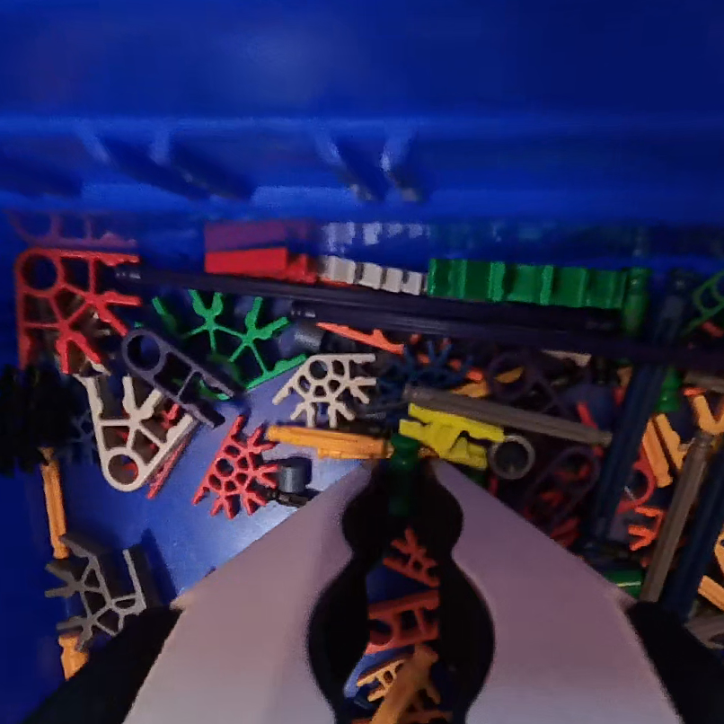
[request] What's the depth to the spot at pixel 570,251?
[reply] The distance between the lens and the spot at pixel 570,251 is 0.119 m.
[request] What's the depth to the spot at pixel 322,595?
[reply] The distance between the lens and the spot at pixel 322,595 is 0.092 m.
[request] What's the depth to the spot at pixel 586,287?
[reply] The distance between the lens and the spot at pixel 586,287 is 0.126 m.
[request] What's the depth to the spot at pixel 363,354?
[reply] The distance between the lens and the spot at pixel 363,354 is 0.144 m.
